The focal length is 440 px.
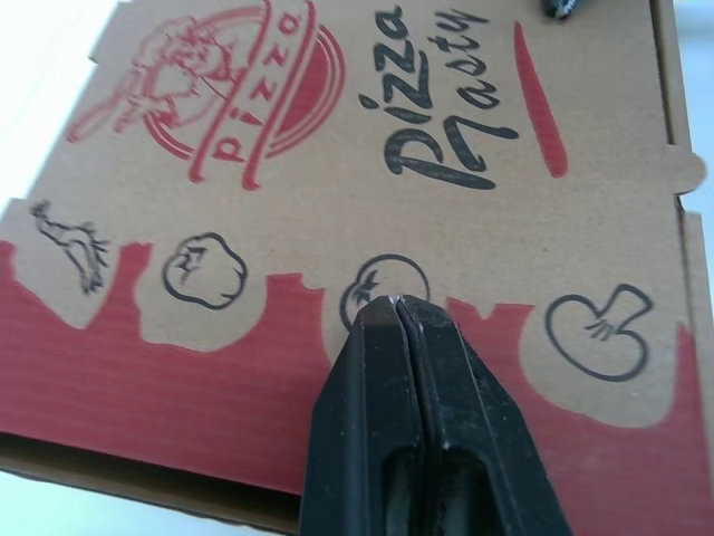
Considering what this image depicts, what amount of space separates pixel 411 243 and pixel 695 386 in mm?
70

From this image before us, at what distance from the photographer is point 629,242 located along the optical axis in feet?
0.354

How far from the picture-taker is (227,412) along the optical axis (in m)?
0.100

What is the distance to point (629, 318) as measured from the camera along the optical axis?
0.329ft

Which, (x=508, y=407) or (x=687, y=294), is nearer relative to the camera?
(x=508, y=407)

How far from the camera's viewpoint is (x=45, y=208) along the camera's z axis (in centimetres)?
13.4

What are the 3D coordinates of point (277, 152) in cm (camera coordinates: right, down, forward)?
(-2.4, -3.5, 13.1)

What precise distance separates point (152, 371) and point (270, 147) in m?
0.071

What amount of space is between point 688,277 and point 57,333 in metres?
0.158

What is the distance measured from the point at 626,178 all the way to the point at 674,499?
7.6 cm

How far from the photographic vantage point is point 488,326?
0.101 metres

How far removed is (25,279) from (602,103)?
0.564ft

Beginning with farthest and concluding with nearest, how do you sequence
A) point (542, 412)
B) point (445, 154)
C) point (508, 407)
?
point (445, 154)
point (542, 412)
point (508, 407)

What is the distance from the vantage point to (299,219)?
0.120 meters

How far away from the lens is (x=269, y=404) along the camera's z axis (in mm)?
100

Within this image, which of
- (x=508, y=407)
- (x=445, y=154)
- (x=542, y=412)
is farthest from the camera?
(x=445, y=154)

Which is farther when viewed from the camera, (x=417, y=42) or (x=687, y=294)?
(x=417, y=42)

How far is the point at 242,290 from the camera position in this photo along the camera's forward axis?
0.113 metres

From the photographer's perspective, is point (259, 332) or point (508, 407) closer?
point (508, 407)

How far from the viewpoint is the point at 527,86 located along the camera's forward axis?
0.132 meters

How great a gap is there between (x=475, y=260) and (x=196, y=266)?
0.239ft

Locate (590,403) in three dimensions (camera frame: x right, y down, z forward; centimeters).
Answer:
(4.9, 2.9, 9.2)

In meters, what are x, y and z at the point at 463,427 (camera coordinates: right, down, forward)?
(0.014, 0.021, 0.059)
